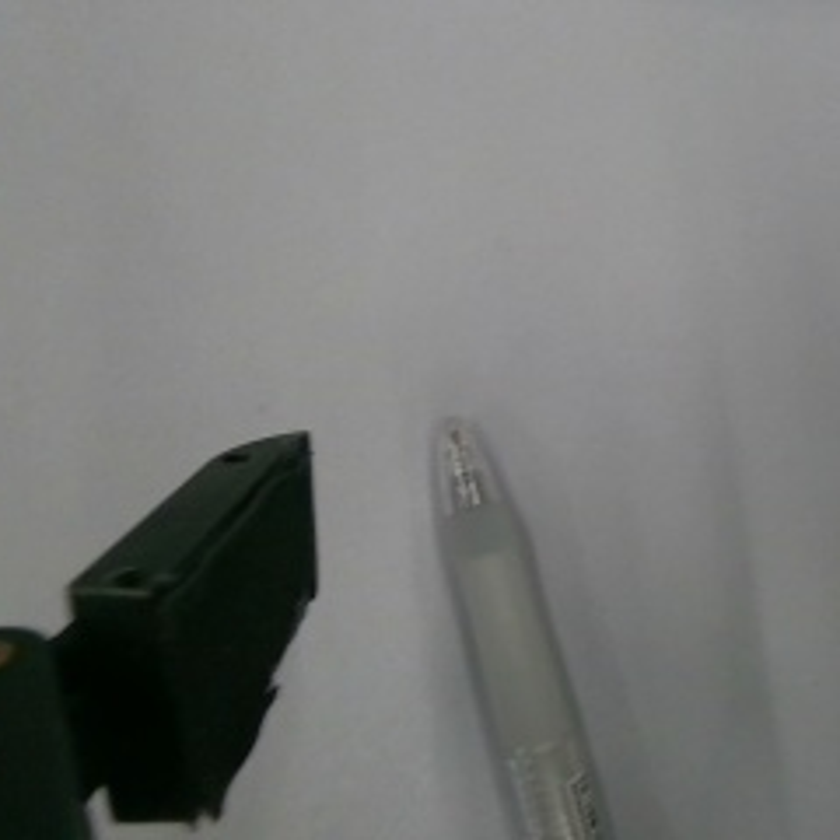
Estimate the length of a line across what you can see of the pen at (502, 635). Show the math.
Real size: about 1.5 cm
Edges: (466, 646), (550, 622)
Apparent size = sqrt((550 - 466)^2 + (646 - 622)^2) = 87 px
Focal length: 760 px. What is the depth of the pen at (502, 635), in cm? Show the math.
Distance from the camera = focal length * real size / apparent size = 760 * 1.5 / 87 = 13.1 cm
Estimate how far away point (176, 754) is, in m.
0.07
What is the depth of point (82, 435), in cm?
13.6
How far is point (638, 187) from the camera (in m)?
0.14
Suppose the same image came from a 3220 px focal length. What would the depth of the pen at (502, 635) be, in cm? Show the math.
Distance from the camera = focal length * real size / apparent size = 3220 * 1.5 / 87 = 55.5 cm
